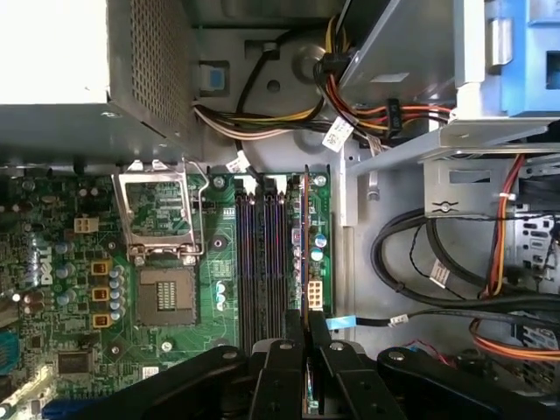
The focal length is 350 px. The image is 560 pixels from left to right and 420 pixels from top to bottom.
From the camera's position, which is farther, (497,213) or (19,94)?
(497,213)

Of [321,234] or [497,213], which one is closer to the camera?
[497,213]

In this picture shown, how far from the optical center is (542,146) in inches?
6.42

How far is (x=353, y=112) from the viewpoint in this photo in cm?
22.1

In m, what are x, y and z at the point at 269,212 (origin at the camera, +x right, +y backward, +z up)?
(-0.008, -0.241, 0.001)

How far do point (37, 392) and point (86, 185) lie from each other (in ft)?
0.497

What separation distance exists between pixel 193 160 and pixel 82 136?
88 mm

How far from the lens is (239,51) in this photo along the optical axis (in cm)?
25.2

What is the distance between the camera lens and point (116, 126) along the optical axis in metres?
0.133

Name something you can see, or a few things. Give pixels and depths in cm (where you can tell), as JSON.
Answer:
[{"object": "ram", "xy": [304, 245]}, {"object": "power supply box", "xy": [87, 79], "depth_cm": 10.2}, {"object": "CPU socket", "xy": [167, 294], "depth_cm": 24.4}]

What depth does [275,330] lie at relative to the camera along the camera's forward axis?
0.801 feet

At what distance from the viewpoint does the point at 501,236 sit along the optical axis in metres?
0.204

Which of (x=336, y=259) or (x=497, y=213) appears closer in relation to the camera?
(x=497, y=213)

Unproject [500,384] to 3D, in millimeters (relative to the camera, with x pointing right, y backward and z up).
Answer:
(150, -234, -116)

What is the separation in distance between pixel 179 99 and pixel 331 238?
0.140 meters

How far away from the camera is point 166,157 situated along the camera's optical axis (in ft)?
0.685

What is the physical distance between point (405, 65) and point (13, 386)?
327mm

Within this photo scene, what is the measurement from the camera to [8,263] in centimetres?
23.9
